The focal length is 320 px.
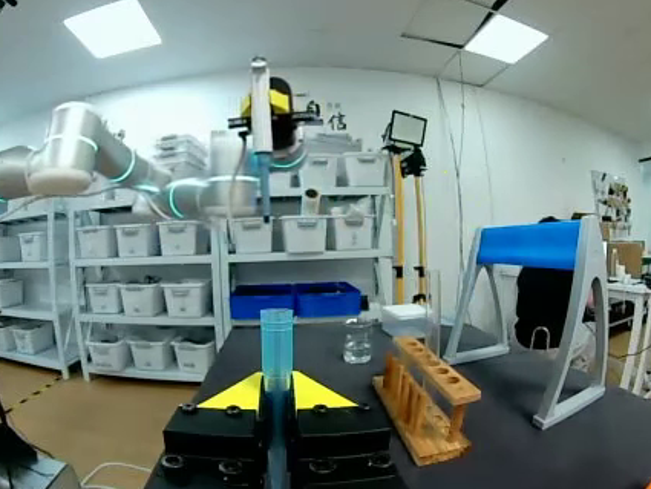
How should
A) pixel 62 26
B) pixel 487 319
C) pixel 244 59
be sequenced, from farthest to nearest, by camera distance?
pixel 487 319, pixel 244 59, pixel 62 26

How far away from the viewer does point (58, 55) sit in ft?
5.28

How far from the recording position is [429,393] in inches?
15.84

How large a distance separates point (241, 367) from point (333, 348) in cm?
23.1

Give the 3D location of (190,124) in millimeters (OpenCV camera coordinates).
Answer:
(-1140, -1060, 2506)

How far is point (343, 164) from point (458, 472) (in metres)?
2.10

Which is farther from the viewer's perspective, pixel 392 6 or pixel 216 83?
pixel 216 83

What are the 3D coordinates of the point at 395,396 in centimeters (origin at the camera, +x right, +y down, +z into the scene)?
(10.7, 21.5, 42.2)

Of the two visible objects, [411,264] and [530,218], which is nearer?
[411,264]

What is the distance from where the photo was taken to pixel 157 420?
59.04 inches

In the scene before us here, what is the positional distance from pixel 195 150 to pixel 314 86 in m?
1.25

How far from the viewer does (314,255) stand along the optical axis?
2073 mm

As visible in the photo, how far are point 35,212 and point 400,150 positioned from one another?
2812mm

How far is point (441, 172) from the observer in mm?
2794

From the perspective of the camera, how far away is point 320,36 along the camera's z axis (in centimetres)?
217.8

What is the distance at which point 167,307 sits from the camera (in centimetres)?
197.2

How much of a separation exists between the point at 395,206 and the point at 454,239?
1040 mm

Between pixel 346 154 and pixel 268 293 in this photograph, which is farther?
pixel 268 293

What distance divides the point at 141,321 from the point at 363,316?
1541 mm

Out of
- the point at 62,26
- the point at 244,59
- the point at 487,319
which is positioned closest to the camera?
the point at 62,26

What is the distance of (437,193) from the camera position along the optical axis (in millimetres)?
2780

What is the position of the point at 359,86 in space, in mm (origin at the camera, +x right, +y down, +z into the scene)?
(345, -1439, 2711)

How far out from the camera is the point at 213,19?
71.03 inches
